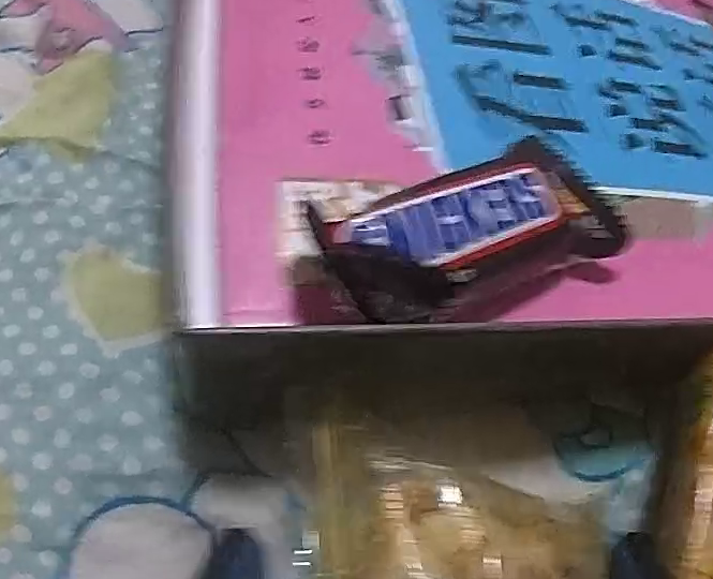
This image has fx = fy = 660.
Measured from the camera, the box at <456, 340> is 4.5in away.
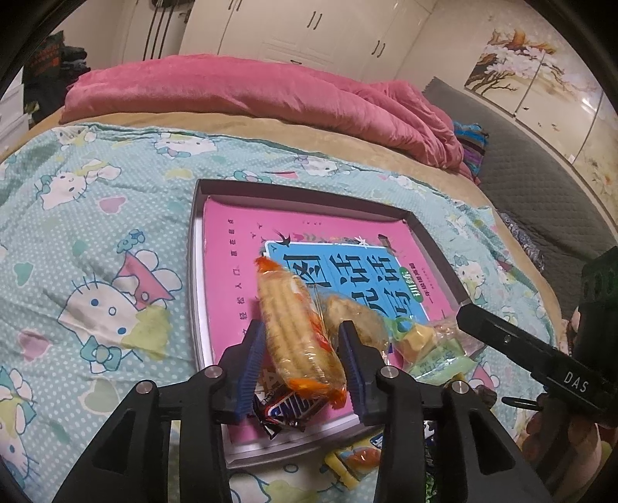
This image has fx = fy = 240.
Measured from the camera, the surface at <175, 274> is 6.5in away.
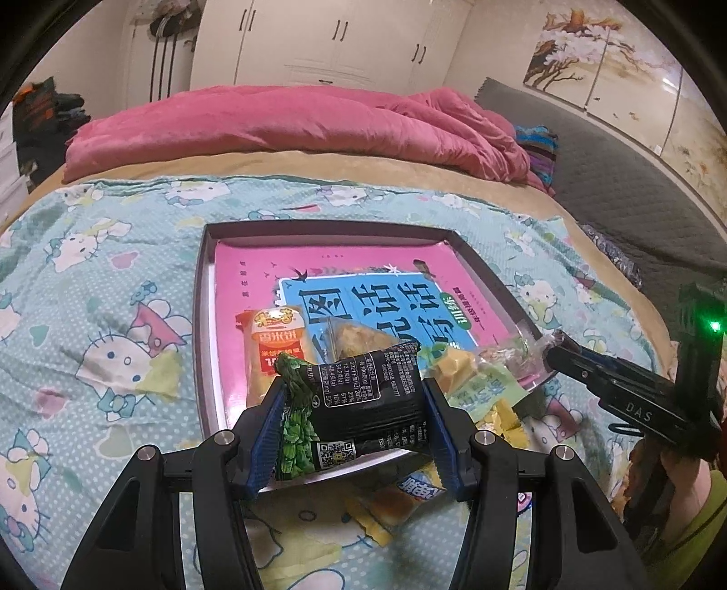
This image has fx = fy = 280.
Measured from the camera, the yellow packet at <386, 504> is 5.2in away.
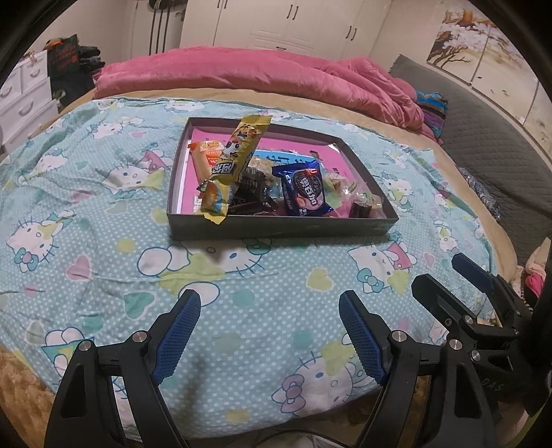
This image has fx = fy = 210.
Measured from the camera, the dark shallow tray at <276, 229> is 9.0in away.
